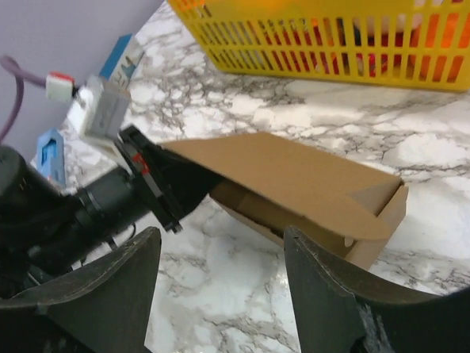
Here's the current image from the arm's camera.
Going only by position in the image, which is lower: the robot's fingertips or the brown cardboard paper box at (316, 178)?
the robot's fingertips
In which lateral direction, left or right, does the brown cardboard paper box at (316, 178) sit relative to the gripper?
right
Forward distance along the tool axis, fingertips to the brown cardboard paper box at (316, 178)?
approx. 92 mm
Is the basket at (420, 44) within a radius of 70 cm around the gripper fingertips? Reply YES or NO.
YES
